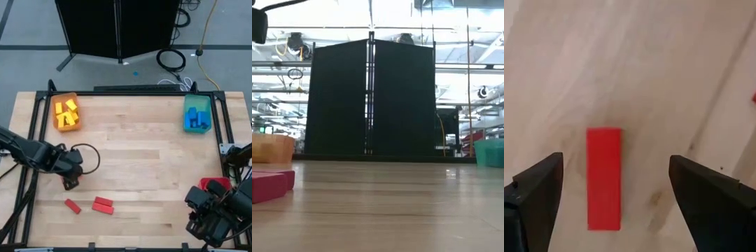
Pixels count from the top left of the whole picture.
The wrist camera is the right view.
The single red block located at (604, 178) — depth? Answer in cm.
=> 19.9
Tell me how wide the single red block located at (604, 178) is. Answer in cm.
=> 3.0
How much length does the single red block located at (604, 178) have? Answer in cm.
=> 9.4
